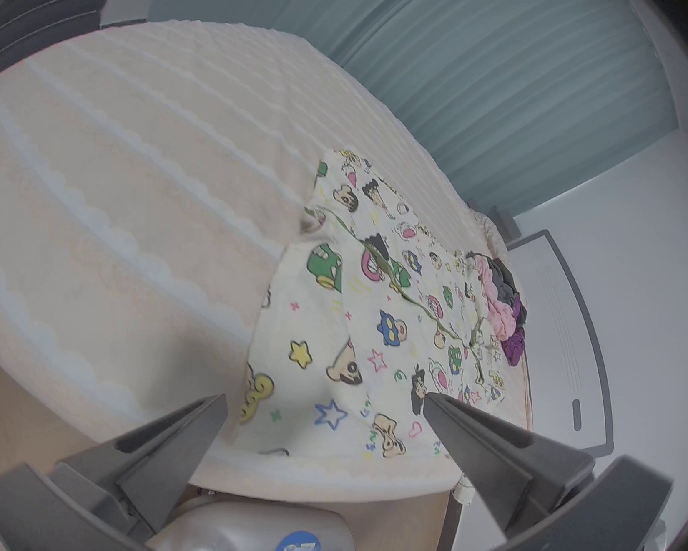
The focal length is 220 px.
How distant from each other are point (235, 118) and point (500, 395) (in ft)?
2.322

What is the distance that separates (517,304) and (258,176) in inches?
32.93

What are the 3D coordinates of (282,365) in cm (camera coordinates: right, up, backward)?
(-4.1, -6.1, -13.4)

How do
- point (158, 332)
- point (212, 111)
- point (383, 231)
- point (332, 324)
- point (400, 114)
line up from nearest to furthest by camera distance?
point (158, 332)
point (332, 324)
point (212, 111)
point (383, 231)
point (400, 114)

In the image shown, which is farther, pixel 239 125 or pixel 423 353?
pixel 423 353

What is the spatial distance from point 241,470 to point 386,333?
0.189 metres

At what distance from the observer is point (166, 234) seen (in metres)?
0.121

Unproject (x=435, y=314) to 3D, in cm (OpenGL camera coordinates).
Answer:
(14.8, -6.2, -33.5)

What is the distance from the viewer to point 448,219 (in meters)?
0.711

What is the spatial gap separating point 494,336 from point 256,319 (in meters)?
0.586

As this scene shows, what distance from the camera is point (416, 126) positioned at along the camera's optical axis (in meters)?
1.231

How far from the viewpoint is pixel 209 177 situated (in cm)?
16.3

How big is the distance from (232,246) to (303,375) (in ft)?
0.364

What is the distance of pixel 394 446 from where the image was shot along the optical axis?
171mm

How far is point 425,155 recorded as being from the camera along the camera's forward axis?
1023 mm

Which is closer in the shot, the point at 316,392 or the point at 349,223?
the point at 316,392

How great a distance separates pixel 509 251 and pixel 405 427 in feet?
5.827

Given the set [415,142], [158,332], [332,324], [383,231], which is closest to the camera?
[158,332]

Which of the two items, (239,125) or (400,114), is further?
(400,114)

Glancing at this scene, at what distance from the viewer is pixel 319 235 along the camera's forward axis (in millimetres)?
198

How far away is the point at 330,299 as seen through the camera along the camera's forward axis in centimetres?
18.3

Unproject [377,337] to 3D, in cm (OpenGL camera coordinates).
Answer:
(3.5, -6.5, -22.2)

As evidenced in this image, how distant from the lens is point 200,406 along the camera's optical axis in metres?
0.066
